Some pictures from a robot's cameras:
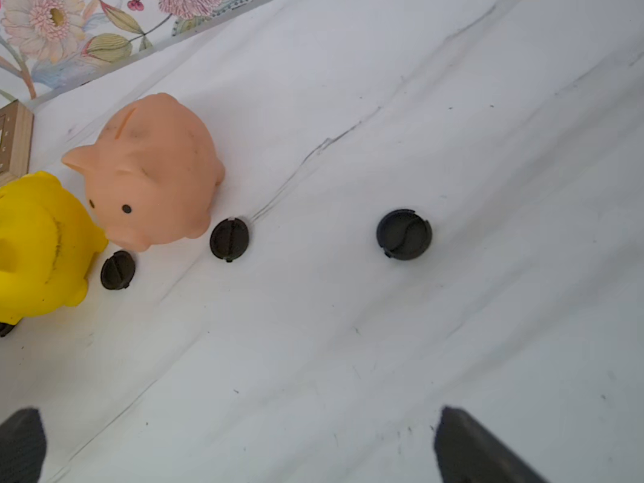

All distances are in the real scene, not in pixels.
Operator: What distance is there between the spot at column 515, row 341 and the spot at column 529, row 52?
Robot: Approximately 8.5 in
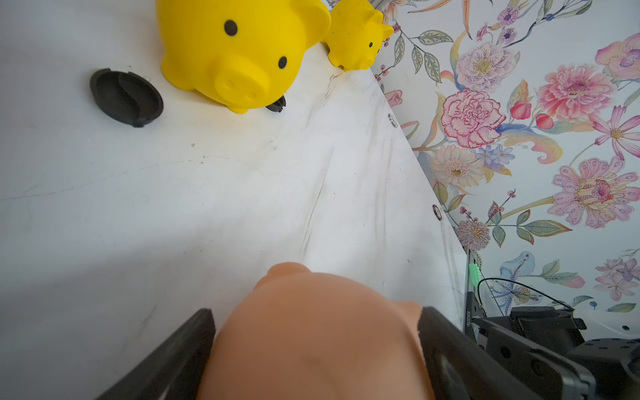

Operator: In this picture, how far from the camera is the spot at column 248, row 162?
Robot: Approximately 7.7 in
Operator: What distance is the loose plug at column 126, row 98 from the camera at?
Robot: Approximately 5.5 in
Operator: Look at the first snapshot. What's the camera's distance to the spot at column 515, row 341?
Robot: Approximately 10.8 in
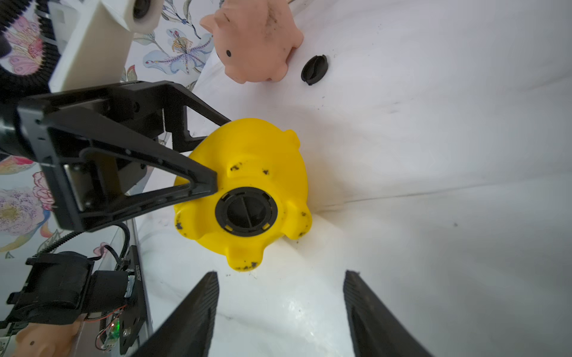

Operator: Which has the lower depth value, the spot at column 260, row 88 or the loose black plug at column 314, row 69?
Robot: The loose black plug at column 314, row 69
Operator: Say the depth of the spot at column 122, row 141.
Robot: Approximately 3.9 in
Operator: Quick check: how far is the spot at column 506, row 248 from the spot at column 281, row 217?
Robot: Approximately 4.8 in
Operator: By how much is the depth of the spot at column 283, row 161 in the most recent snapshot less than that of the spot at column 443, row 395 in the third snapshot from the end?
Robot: 4.9 in
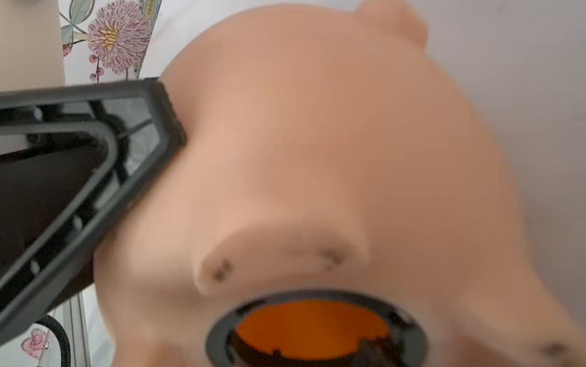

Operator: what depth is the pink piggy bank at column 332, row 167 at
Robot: Approximately 3.2 in
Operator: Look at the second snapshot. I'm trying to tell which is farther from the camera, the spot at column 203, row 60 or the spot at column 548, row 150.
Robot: The spot at column 548, row 150
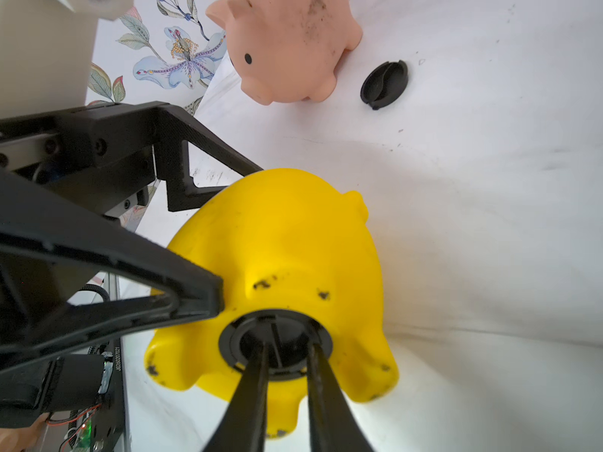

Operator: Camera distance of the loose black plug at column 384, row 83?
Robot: Approximately 7.6 in
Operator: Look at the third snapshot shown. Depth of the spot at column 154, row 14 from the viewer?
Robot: Approximately 5.3 in
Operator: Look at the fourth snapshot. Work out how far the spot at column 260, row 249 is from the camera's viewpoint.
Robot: Approximately 2.9 in
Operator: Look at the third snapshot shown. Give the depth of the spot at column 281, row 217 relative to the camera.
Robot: Approximately 5.7 in
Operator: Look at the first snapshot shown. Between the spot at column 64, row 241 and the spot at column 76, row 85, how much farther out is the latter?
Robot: Approximately 9.0 in
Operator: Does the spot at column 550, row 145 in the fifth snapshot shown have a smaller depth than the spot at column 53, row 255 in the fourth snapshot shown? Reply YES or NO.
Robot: NO
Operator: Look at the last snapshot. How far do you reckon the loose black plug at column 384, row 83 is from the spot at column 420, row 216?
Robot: Approximately 4.1 in
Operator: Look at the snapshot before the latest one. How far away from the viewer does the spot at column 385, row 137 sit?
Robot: Approximately 3.4 in
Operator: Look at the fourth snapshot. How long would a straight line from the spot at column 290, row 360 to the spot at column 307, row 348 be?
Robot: Approximately 0.2 in
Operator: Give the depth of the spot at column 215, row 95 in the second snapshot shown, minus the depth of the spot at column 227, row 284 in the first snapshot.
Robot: -6.6 in
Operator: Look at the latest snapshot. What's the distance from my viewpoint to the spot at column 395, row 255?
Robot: Approximately 5.9 in
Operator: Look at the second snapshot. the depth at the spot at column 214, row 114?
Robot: Approximately 7.4 in
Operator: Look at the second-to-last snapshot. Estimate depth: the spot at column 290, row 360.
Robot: Approximately 4.4 in
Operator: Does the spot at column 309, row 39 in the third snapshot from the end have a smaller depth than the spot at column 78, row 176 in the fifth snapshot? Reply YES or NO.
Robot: NO
